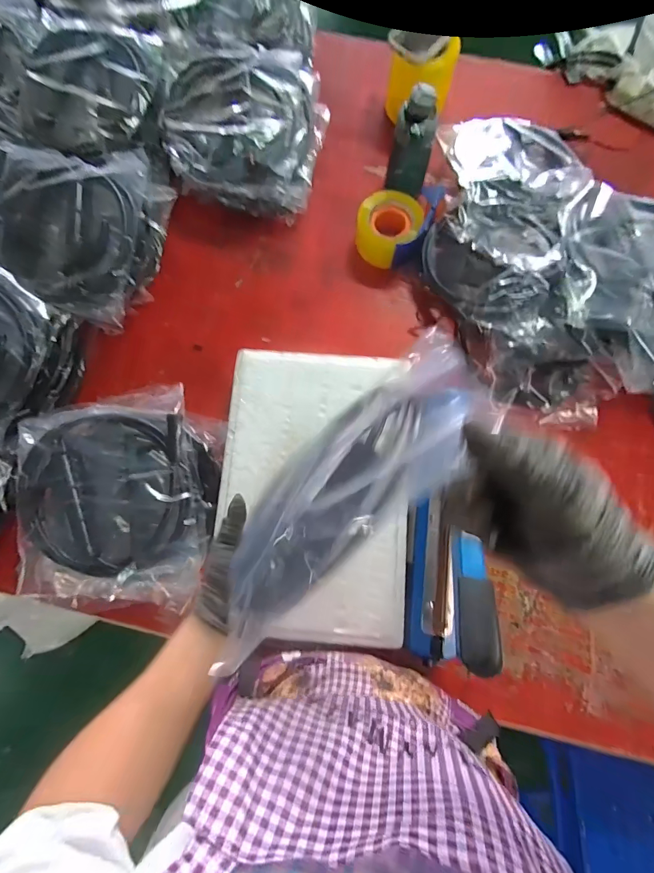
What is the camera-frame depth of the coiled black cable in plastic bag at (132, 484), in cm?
57.4
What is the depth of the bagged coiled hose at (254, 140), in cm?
72.2
